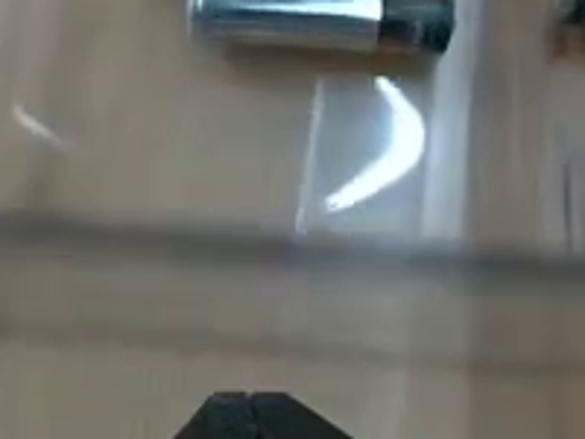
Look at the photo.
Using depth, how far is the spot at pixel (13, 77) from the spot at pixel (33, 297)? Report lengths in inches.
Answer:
1.7
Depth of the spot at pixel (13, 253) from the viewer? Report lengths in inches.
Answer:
6.5
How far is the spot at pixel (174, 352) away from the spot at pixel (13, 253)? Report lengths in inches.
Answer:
1.3
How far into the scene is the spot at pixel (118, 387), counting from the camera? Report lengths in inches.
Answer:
6.3
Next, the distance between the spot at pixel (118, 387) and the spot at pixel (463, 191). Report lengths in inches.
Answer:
2.7
